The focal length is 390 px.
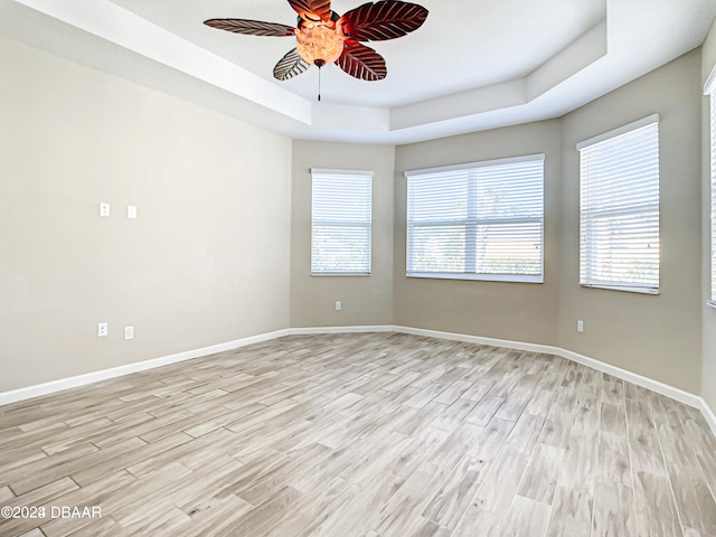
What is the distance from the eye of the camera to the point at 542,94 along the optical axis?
3748mm

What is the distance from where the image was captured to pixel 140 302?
361 centimetres

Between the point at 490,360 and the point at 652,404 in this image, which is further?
the point at 490,360

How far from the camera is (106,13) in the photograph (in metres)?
2.76

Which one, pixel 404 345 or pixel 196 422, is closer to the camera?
pixel 196 422

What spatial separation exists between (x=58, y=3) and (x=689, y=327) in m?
5.06

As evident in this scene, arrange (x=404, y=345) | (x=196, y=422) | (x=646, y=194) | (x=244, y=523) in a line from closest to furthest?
1. (x=244, y=523)
2. (x=196, y=422)
3. (x=646, y=194)
4. (x=404, y=345)

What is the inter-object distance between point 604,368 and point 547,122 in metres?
2.75

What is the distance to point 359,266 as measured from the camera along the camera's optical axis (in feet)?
18.0

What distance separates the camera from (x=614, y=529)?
155 cm

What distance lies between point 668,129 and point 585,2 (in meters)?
1.24

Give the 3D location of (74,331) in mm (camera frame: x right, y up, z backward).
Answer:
(-2316, -516, -3150)

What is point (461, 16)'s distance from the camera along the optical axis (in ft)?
9.70

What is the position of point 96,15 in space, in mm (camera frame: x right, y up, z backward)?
(-1831, 1776, -2703)

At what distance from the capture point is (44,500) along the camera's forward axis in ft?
5.57

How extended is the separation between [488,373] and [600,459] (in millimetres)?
1586

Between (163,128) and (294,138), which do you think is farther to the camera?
(294,138)

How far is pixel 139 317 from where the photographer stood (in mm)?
3609

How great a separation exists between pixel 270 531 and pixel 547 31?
387 cm

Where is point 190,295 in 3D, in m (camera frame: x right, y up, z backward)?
(-1.77, -0.29, -4.08)

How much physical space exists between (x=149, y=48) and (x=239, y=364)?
2870mm

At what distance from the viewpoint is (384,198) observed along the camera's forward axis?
5.52 m

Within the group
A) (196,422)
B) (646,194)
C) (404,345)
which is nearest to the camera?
(196,422)
